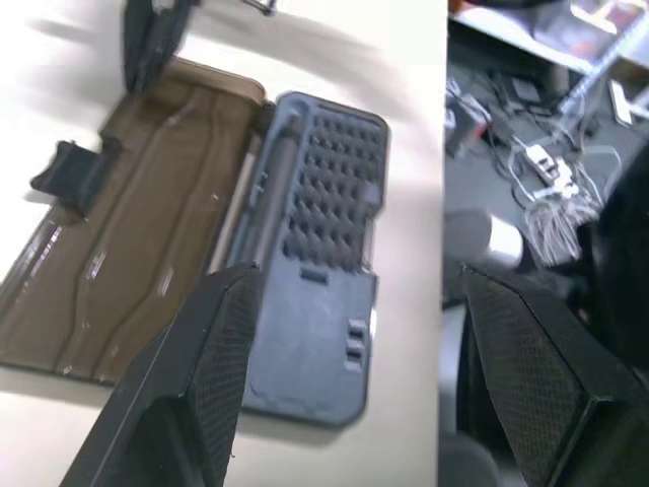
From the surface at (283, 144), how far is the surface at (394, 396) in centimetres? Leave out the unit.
15.8

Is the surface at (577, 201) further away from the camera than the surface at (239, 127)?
yes

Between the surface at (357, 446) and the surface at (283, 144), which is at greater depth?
surface at (283, 144)

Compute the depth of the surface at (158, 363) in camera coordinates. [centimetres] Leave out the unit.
6.2

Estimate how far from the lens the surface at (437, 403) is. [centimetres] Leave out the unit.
20.6

